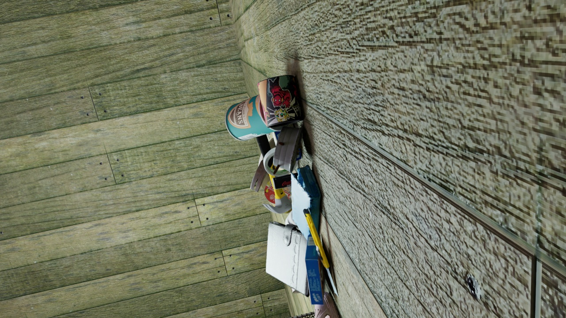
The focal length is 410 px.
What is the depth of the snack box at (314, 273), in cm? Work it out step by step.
Opposite edges: (310, 235), (318, 304)
Real span ~ 17.0 cm
Span in the image = sqrt((318 - 310)**2 + (304 - 235)**2) = 69 px
Distance = focal length * real span / span in the image = 410 * 17.0 / 69 = 101.0 cm
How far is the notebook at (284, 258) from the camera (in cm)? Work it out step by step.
Opposite edges: (270, 222), (307, 295)
Real span ~ 22.9 cm
Span in the image = sqrt((307 - 270)**2 + (295 - 222)**2) = 82 px
Distance = focal length * real span / span in the image = 410 * 22.9 / 82 = 114.5 cm
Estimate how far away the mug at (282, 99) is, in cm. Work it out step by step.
Opposite edges: (268, 78), (278, 130)
Real span ~ 11.8 cm
Span in the image = sqrt((278 - 268)**2 + (130 - 78)**2) = 53 px
Distance = focal length * real span / span in the image = 410 * 11.8 / 53 = 91.3 cm
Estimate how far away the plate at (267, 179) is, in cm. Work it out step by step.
Opposite edges: (267, 136), (263, 188)
Real span ~ 18.7 cm
Span in the image = sqrt((267 - 263)**2 + (188 - 136)**2) = 52 px
Distance = focal length * real span / span in the image = 410 * 18.7 / 52 = 147.4 cm
